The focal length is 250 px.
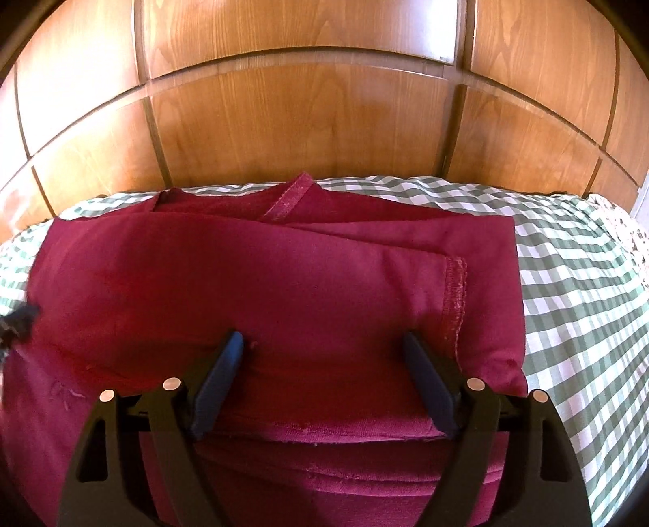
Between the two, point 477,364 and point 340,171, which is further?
point 340,171

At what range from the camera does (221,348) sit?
0.298 feet

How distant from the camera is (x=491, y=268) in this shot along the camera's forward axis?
123 mm

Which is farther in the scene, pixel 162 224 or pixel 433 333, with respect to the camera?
pixel 162 224

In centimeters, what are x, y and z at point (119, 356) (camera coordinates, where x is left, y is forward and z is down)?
(11.2, 9.7, 4.6)

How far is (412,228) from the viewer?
0.142 m

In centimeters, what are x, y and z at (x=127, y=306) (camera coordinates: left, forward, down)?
(11.4, 11.2, 2.0)

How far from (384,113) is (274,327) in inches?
10.50

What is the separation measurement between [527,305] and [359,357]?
5.75 inches

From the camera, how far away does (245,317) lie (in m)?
0.111

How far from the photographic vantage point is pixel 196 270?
4.79 inches

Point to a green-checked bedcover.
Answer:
[576,284]

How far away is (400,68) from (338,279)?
0.841 ft

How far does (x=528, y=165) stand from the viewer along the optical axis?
272mm

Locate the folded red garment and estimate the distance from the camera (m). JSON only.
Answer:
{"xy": [284, 276], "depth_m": 0.119}

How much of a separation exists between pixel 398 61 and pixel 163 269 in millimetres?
298

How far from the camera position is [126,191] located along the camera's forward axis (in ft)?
0.940

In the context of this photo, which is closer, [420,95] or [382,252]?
[382,252]

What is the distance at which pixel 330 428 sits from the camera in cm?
8.2
